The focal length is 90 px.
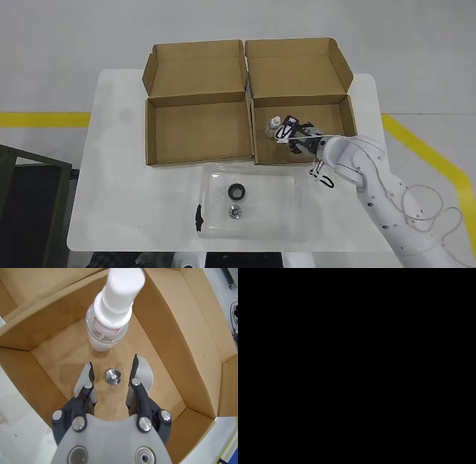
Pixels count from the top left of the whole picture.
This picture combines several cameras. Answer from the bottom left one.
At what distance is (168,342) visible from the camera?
157 mm

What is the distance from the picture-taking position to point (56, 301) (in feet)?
0.318

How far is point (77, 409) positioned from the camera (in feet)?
0.215

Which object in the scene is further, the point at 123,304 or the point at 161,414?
the point at 161,414

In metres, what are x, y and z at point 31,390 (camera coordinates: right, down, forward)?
(-0.101, 0.035, 0.102)

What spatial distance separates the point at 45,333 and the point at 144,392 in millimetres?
162

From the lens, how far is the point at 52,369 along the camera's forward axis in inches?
6.07

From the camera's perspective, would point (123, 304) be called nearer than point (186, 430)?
Yes

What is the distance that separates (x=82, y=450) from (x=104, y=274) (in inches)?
6.57

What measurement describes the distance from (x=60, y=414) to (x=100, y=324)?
75mm

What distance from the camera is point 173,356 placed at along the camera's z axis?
166mm

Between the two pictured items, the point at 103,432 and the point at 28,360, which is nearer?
the point at 103,432

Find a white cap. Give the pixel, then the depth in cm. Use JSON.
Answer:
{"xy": [109, 323], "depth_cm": 5.8}

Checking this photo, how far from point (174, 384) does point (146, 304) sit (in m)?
0.188

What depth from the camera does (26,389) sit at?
0.097 metres

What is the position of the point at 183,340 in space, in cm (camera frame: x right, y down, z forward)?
(10.8, -3.3, 13.4)

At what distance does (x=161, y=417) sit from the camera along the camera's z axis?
0.213 feet

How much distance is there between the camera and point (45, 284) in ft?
0.484
